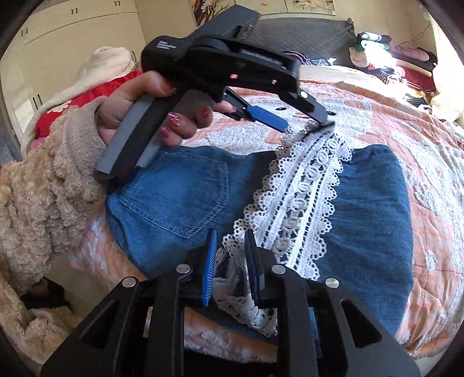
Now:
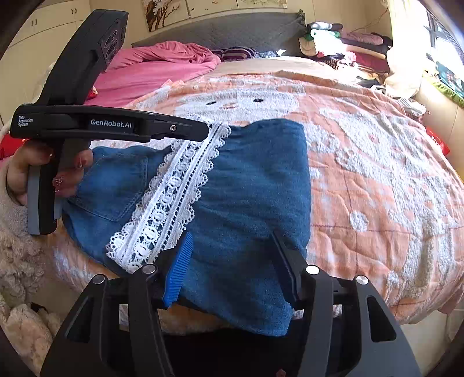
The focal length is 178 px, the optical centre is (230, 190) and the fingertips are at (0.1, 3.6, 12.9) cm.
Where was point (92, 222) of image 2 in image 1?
[151, 234]
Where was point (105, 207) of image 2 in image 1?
[169, 217]
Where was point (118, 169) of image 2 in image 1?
[187, 172]
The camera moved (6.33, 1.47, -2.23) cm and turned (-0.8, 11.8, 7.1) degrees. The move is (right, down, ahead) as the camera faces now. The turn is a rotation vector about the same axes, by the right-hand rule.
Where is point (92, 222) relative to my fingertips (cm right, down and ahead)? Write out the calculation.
In image 1: (151, 234)
Lens distortion: too large to triangulate
Estimated depth ≈ 16.8 cm
Right of the camera ≈ -17.0 cm
Down from the camera ≈ 3.9 cm
Offset = (right, down, depth) - fingertips = (-17.0, 3.9, 16.8) - (0.1, 3.6, 12.9) = (-17.1, 0.3, 3.9) cm
Between the fingers? no
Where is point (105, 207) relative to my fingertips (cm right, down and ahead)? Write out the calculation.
In image 1: (169, 217)
Lens distortion: too large to triangulate
Estimated depth ≈ 18.4 cm
Right of the camera ≈ -15.8 cm
Down from the camera ≈ 2.1 cm
Offset = (right, down, depth) - fingertips = (-15.8, 2.1, 18.4) - (0.1, 3.6, 12.9) = (-15.9, -1.5, 5.5) cm
Between the fingers? no
